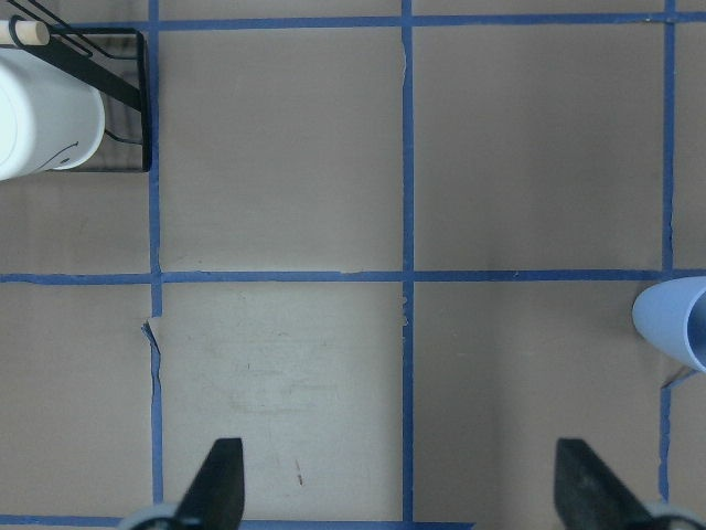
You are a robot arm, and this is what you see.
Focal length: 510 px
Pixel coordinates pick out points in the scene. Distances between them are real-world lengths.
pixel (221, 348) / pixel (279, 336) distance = 2 in
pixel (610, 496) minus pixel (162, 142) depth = -15 in
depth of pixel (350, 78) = 19 in
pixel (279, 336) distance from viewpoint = 19 in
